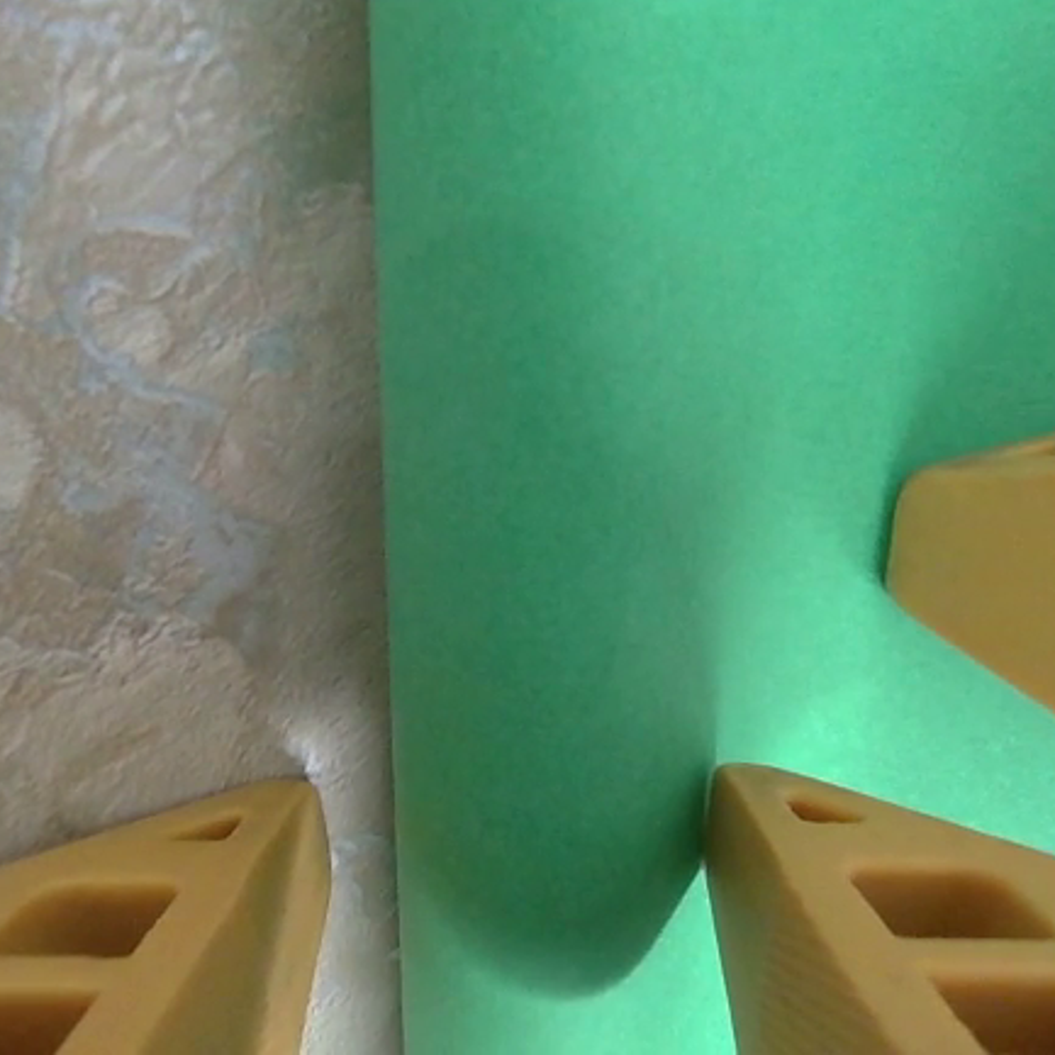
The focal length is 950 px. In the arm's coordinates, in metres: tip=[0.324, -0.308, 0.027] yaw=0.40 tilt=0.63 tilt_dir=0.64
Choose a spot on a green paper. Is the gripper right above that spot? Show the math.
Green paper: at (751, 325)
Where the gripper would land: (505, 810)
Error right in the image ≈ 0.021 m
Error up in the image ≈ 0.048 m
Image right, in the arm's axes = (cos(yaw), sin(yaw)) = (cos(0.40), sin(0.40)) = (0.921, 0.389)
Image up, in the arm's axes = (-sin(yaw), cos(yaw)) = (-0.389, 0.921)
Move = error right × image right + error up × image up = 0.021 × (0.921, 0.389) + 0.048 × (-0.389, 0.921) = (0.001, 0.052) m
New position = tip + move = (0.324, -0.308) + (0.001, 0.052) = (0.325, -0.256) m
Length of the move = √(0.001² + 0.052²) = 0.052 m
Lined up (within 0.02 m)? 0.052 ≥ 0.02, so no
